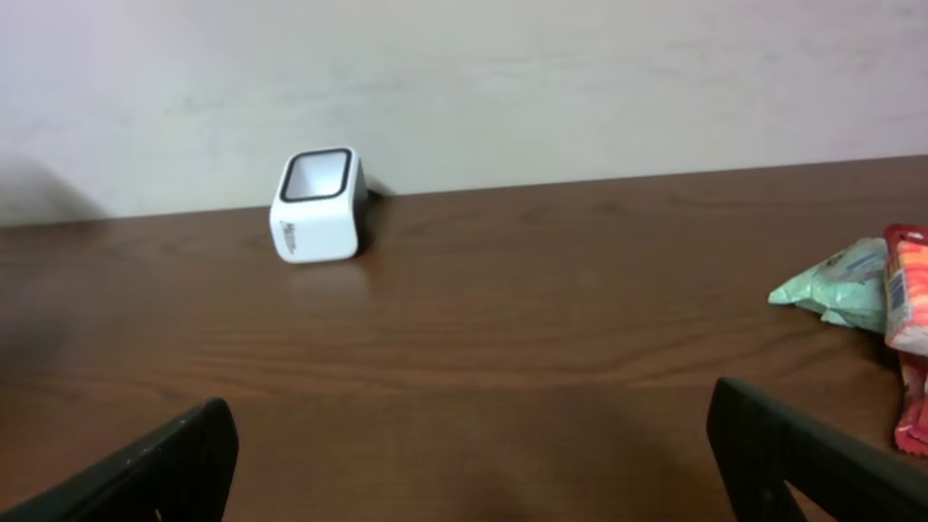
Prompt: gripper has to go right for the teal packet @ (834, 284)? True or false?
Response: true

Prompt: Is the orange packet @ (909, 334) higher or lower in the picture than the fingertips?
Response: higher

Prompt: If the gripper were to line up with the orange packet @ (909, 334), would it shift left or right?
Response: right

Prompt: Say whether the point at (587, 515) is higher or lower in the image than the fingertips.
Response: lower

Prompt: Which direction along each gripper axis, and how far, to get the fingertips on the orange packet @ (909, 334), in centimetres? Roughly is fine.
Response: 25 cm right, 8 cm down, 15 cm forward

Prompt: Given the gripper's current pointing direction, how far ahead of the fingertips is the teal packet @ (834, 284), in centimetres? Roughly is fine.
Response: about 23 cm

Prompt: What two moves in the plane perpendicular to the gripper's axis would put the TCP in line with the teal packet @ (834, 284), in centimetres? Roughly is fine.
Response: 27 cm right, 8 cm down

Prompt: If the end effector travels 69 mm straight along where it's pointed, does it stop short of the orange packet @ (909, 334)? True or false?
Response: true

